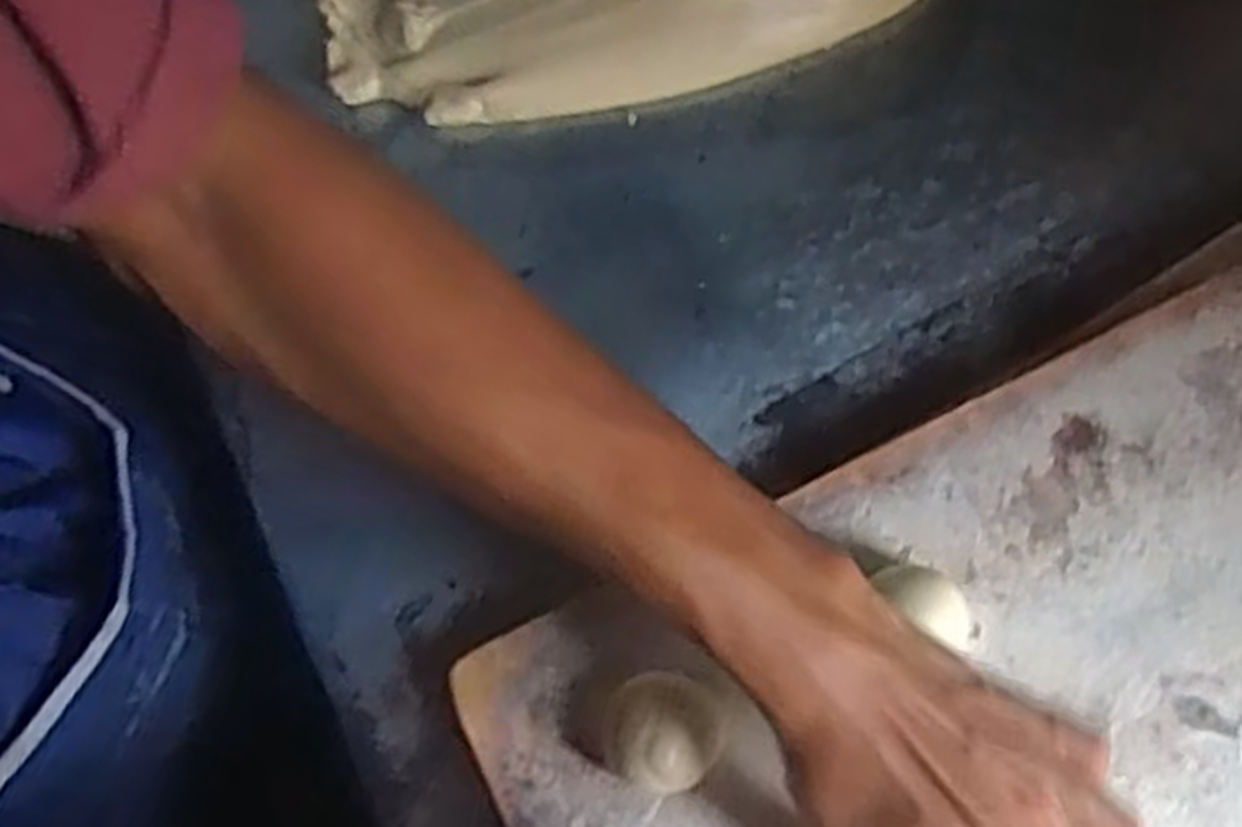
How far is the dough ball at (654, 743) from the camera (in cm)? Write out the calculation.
Edge pixels: (661, 671), (661, 799)
Physical size ≈ 4.7 cm
Size in the image = 799 − 671 = 128 px
Focal length ≈ 1150 px
Depth = focal length × physical size ÷ size in the image = 1150 × 4.7 ÷ 128 = 42.2 cm
